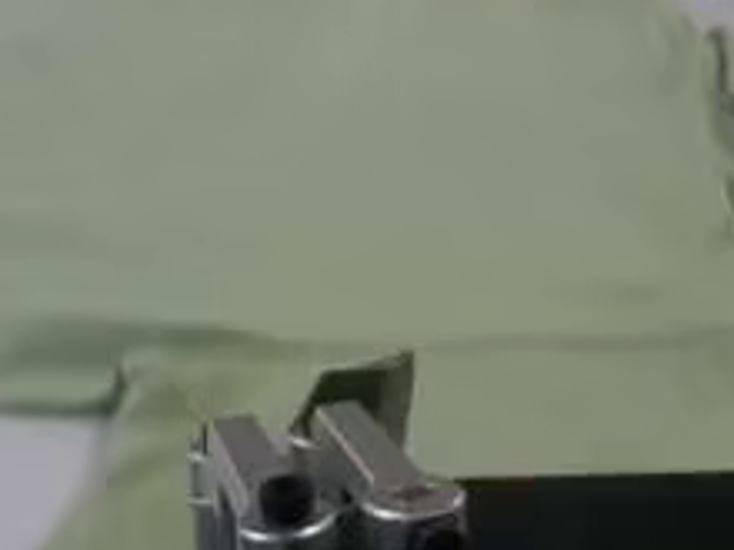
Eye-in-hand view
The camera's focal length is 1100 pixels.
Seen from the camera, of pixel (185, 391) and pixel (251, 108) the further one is pixel (251, 108).
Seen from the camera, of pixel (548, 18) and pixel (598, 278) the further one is pixel (548, 18).
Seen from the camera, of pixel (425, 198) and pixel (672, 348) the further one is pixel (425, 198).
